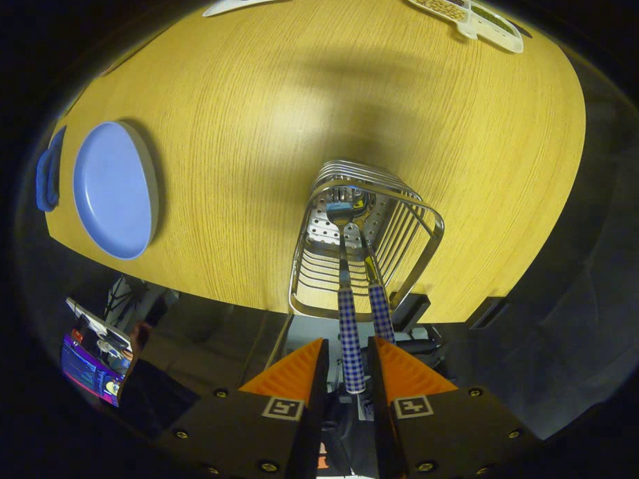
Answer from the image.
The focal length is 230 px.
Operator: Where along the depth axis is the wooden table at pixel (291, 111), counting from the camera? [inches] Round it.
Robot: About 8 in from the camera.
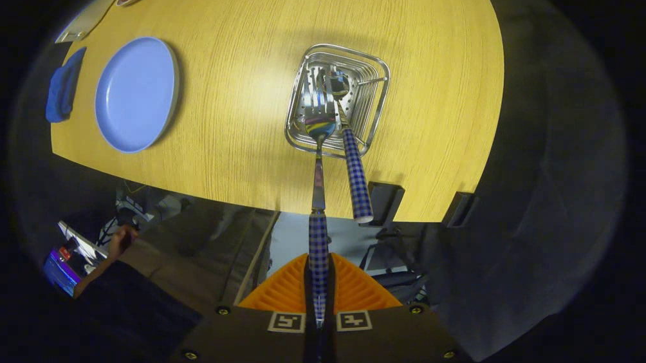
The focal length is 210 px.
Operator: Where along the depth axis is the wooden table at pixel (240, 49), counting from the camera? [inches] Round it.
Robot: About 8 in from the camera.
